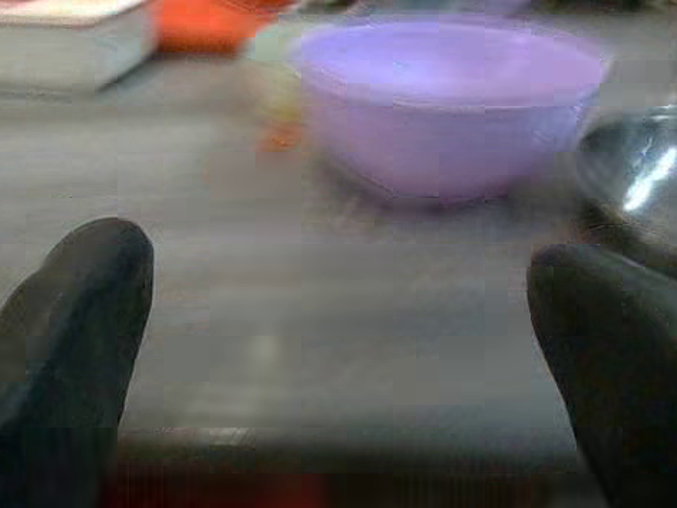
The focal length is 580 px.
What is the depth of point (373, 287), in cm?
21.3
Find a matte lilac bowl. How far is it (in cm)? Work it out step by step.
Location: (446, 109)
Opposite edges: (310, 109), (585, 109)
Size in the image = 585 − 310 = 275 px
True size ≈ 10.5 cm
Distance from the camera = focal length × true size ÷ size in the image = 580 × 10.5 ÷ 275 = 22.1 cm
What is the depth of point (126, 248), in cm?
8.9
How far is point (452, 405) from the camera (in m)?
0.167
